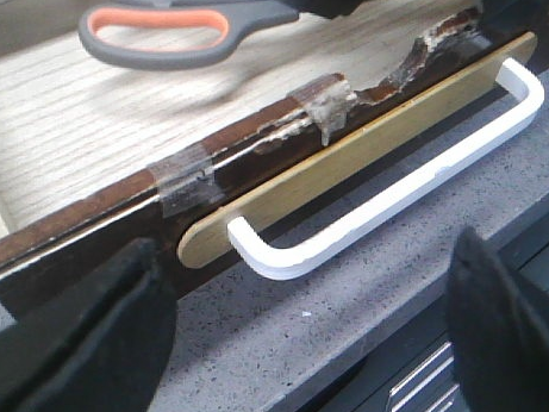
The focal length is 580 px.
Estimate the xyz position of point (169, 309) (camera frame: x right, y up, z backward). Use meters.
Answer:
(-0.019, -0.019, -0.112)

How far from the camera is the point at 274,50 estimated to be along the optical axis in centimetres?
32.4

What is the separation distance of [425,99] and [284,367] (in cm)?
17.9

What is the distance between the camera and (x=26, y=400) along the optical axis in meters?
0.07

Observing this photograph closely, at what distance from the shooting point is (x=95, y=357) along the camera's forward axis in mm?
86

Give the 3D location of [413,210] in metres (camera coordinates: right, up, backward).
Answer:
(0.097, -0.003, -0.403)

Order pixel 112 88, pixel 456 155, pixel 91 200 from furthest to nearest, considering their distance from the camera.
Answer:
pixel 112 88
pixel 456 155
pixel 91 200

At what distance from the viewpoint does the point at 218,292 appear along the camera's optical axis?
0.38 m

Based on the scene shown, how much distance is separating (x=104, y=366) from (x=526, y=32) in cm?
25.6

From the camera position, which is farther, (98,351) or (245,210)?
(245,210)

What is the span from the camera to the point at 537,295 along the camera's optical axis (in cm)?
8.8

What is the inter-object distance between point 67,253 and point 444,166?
147 millimetres

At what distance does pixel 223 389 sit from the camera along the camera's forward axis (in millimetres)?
341

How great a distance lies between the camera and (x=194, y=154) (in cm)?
19.7

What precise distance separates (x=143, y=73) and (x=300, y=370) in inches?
7.42

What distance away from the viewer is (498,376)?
0.305 feet

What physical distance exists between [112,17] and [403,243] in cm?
22.7

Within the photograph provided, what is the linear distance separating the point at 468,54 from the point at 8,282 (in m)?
0.20

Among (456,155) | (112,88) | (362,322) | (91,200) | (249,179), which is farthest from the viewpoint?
(362,322)

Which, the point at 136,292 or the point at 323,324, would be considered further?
the point at 323,324

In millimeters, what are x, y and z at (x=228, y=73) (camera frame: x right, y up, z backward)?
(-25, 72, -316)

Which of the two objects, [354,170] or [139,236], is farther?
[354,170]

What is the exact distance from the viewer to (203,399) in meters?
0.34
